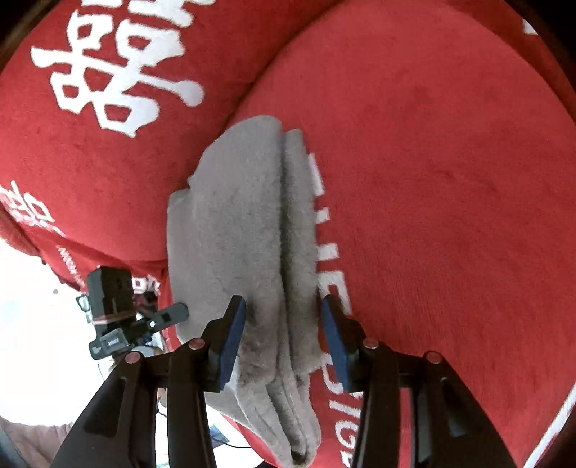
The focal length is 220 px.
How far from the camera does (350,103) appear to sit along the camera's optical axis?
103mm

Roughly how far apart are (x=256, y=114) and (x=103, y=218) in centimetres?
31.3

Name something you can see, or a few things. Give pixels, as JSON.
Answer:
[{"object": "red backrest cushion", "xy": [108, 72]}]

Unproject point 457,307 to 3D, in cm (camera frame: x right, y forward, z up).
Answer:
(7.0, 6.7, -2.6)

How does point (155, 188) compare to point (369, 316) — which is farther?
point (155, 188)

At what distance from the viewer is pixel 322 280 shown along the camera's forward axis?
0.122 meters

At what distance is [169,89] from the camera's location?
0.135 m

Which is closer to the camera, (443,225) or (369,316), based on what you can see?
(443,225)

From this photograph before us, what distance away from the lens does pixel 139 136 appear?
0.556 feet

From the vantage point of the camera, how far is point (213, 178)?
15.5 cm

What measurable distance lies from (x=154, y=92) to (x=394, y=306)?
0.750 ft

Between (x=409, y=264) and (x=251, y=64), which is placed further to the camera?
(x=251, y=64)

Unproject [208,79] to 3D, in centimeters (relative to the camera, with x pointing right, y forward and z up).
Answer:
(-6.4, 14.3, 14.2)

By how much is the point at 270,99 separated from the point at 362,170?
0.389 ft

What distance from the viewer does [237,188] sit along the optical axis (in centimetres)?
13.5

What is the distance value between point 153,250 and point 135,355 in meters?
0.488

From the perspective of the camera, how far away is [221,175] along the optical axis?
0.483 ft

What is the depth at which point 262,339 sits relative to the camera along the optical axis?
0.116m
